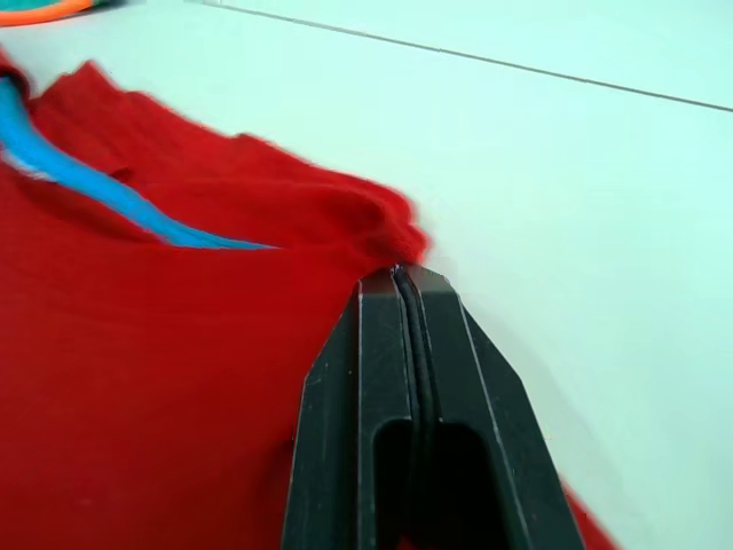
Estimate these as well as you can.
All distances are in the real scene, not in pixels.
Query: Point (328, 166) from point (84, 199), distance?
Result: 7.9 cm
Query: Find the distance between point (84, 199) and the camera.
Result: 14.4 cm
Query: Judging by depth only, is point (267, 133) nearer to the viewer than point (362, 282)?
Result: no
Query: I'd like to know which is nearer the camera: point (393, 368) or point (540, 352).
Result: point (393, 368)
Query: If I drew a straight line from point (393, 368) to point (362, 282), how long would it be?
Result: 2.4 cm
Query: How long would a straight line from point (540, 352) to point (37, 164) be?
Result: 17.4 cm
